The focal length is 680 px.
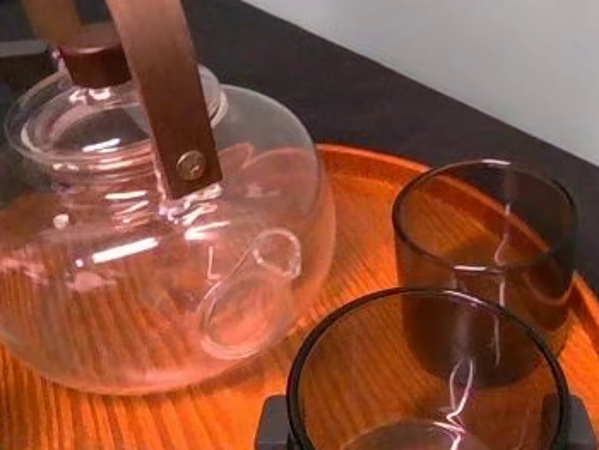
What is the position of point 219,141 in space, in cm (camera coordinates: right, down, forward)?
(-2.9, -3.1, 25.6)

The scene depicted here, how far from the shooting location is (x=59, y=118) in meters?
0.260

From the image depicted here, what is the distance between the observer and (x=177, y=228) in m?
0.236

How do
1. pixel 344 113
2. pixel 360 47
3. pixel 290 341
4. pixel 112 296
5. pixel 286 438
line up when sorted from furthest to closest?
1. pixel 360 47
2. pixel 344 113
3. pixel 290 341
4. pixel 112 296
5. pixel 286 438

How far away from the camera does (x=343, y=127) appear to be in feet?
1.464

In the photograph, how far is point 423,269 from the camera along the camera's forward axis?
235mm

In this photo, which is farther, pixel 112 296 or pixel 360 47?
pixel 360 47

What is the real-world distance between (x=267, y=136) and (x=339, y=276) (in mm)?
79

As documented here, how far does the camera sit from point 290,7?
2.029ft

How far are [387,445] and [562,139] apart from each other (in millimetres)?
271

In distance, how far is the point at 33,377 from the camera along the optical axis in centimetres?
29.4

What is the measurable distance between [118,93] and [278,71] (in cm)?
29.1

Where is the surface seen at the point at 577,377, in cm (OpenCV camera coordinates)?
(10.5, 5.8, 24.4)

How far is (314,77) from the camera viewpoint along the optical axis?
1.700ft

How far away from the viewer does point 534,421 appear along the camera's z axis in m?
0.173

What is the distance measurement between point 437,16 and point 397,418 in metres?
0.327

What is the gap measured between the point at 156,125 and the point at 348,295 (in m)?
0.129

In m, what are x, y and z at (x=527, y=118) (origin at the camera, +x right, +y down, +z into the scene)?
(0.147, -0.069, 0.419)

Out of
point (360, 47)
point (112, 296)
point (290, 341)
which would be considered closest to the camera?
point (112, 296)

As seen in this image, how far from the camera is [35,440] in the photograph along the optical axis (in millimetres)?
267

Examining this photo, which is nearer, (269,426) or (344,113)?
(269,426)

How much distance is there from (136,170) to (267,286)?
0.196ft
